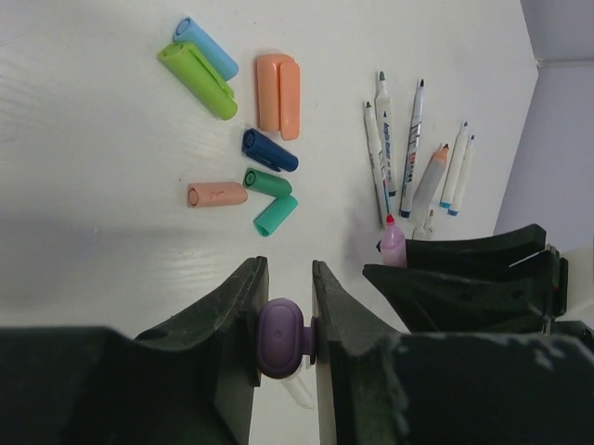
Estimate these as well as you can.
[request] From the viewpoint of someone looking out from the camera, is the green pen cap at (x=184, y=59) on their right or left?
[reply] left
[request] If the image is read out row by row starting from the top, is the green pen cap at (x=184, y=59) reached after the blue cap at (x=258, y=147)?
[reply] no
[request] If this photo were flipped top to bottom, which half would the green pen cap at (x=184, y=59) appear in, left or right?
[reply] left
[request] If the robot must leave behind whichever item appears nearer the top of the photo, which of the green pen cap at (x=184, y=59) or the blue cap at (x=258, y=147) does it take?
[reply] the blue cap
